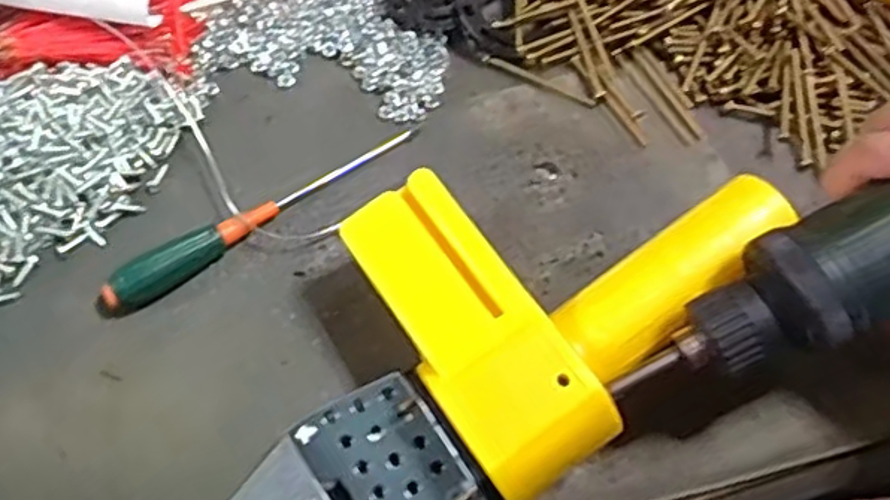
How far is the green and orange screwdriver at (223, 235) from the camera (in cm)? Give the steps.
Opposite edges: (97, 295), (413, 136)
Physical size parallel to the image plane: about 14.9 cm
Size in the image = sqrt((413 - 97)^2 + (295 - 136)^2) = 354 px
Focal length: about 830 px
Depth = focal length * physical size / size in the image = 830 * 14.9 / 354 = 34.9 cm
